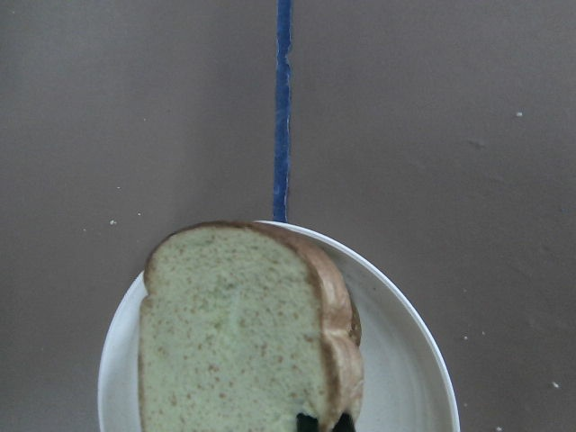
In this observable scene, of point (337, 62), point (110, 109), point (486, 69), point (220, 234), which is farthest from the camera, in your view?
point (110, 109)

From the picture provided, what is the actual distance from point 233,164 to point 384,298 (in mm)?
122

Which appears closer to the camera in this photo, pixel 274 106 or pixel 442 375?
pixel 442 375

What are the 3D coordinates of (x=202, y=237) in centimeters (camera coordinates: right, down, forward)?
(-4.1, 1.1, 20.0)

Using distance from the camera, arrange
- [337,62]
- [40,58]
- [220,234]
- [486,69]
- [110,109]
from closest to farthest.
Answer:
[220,234] < [486,69] < [337,62] < [110,109] < [40,58]

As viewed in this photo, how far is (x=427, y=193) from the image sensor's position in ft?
0.734

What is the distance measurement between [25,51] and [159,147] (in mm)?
151

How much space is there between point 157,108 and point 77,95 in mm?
72

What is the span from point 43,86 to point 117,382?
0.739 ft

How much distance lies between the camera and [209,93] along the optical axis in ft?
0.886

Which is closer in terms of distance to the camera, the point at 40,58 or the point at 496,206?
the point at 496,206

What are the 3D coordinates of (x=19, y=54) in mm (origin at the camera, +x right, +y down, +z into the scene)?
(-213, -126, 326)

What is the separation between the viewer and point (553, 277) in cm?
20.4

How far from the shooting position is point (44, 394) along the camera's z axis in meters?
0.302

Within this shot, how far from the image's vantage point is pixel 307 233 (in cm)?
21.9

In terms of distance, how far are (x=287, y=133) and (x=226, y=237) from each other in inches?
3.36

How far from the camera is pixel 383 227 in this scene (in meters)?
0.230

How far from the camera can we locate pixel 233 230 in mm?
196

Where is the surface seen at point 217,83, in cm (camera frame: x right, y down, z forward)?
(-4.6, -8.5, 26.8)

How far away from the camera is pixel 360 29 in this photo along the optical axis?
9.46 inches

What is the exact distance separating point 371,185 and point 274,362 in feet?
0.359

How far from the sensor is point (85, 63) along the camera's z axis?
11.97 inches

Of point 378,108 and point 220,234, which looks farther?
point 378,108
